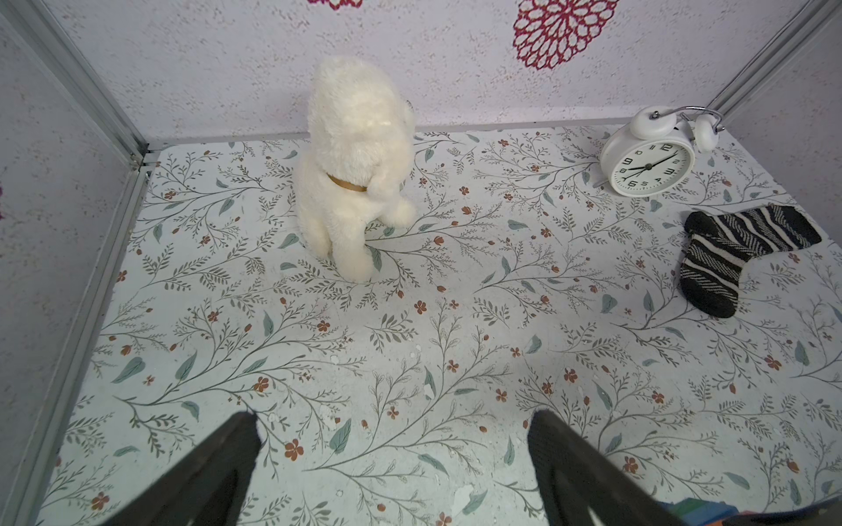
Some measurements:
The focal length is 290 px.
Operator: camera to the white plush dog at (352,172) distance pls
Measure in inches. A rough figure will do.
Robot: Roughly 11 in.
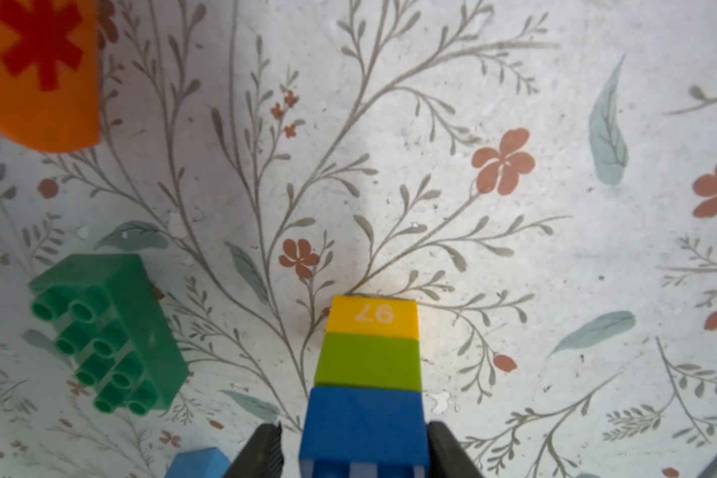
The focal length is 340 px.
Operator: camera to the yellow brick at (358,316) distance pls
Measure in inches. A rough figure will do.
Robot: Roughly 4 in.
